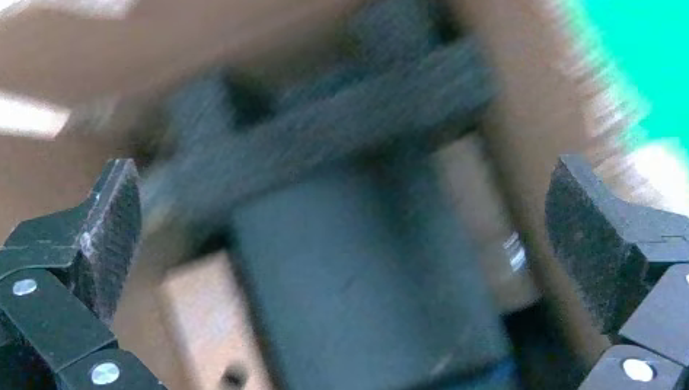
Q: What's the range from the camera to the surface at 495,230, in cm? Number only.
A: 40.7
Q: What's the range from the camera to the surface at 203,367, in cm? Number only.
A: 39.5
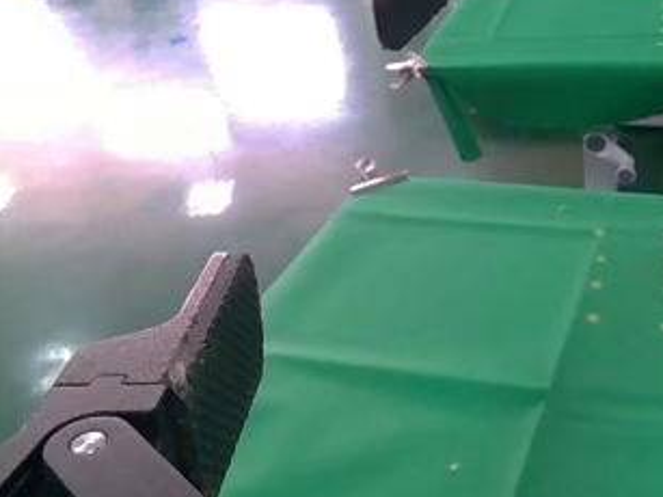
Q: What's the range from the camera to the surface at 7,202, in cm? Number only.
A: 260.5
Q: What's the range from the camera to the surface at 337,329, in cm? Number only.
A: 90.5
